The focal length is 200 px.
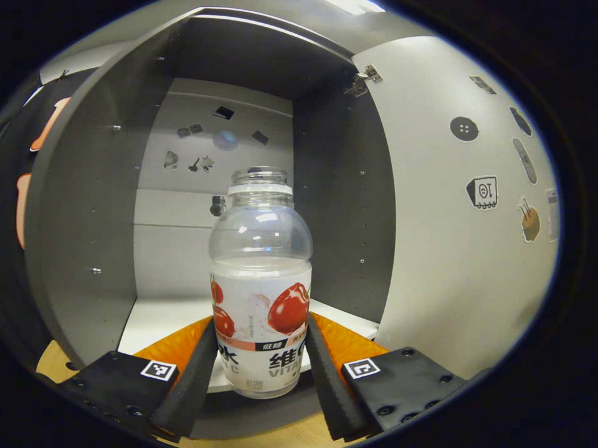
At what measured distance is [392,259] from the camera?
0.262 m

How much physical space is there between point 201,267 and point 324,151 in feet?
1.219

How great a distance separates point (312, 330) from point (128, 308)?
0.289 m

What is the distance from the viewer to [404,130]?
23.4 cm

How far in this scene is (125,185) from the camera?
0.210 meters

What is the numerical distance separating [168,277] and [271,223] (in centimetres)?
33.7

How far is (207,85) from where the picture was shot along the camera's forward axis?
1.210 ft

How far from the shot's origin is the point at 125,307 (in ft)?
0.608

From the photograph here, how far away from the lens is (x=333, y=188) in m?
0.378

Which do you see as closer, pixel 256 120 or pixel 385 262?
pixel 385 262

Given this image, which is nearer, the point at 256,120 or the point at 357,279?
the point at 357,279

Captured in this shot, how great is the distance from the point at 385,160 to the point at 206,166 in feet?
1.118

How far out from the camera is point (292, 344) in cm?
10.0

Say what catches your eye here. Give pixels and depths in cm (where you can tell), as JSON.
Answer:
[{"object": "hinge", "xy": [360, 78]}, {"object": "bottle", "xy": [261, 283], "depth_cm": 8.8}, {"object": "cabinet shelf", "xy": [155, 323], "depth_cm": 20.0}]

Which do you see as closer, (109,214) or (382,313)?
(109,214)

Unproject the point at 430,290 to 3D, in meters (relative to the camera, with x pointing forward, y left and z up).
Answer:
(0.195, -0.166, -0.088)

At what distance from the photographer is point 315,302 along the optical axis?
378mm

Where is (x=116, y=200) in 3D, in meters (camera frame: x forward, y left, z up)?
(0.179, 0.231, 0.038)
